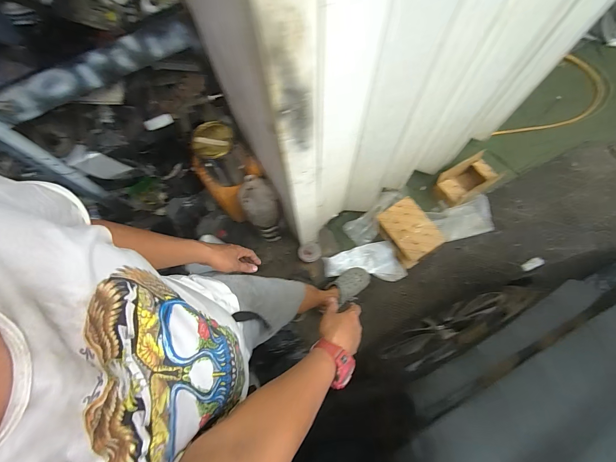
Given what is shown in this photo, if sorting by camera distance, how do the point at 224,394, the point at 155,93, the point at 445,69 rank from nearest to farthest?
the point at 224,394 < the point at 445,69 < the point at 155,93

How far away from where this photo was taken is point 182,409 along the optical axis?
1.026 ft

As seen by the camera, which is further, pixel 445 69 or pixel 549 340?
pixel 445 69

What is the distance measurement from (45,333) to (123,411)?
0.088 meters

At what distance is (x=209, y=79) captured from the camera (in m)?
1.090

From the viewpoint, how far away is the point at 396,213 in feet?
4.667

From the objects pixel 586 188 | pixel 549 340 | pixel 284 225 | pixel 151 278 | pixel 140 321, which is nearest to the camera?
pixel 140 321

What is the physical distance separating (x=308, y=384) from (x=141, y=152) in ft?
3.673

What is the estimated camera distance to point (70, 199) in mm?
350

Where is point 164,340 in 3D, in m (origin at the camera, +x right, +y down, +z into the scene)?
(-0.154, 0.117, 0.313)

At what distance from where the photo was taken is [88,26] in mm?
778

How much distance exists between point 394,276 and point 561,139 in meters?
1.286

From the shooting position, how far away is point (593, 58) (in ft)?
5.906

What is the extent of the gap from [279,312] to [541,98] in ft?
6.521

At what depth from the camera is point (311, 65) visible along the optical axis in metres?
0.484

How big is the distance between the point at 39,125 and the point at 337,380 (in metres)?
1.198

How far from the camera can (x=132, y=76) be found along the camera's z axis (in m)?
1.046

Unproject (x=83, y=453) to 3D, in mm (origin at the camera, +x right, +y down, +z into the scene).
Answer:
(-146, 144, 189)

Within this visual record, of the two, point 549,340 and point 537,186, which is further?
point 537,186

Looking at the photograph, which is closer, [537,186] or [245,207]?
[245,207]

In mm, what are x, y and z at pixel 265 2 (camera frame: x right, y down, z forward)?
(-53, -284, 364)

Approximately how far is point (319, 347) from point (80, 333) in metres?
0.357

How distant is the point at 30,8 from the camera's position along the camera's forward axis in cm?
74.5
